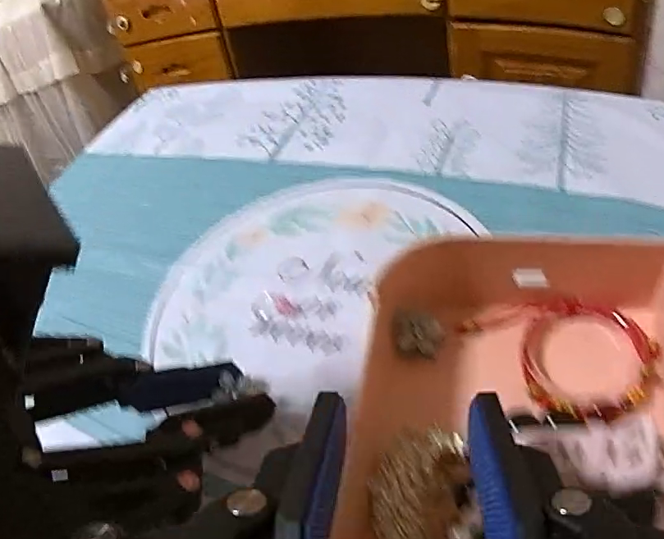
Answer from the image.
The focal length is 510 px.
Prompt: What is the depth value of the surface at x=57, y=33?
1) 34.4 cm 2) 60.2 cm 3) 105.2 cm
Response: 3

Prompt: Say how far the surface at x=12, y=34 is from the surface at x=611, y=138.
1) 145.7 cm 2) 372.8 cm 3) 233.1 cm
Response: 1

Prompt: What depth would a depth sensor at the camera report for the surface at x=97, y=187?
1) 26.7 cm 2) 40.9 cm 3) 17.4 cm 4) 11.3 cm
Response: 2

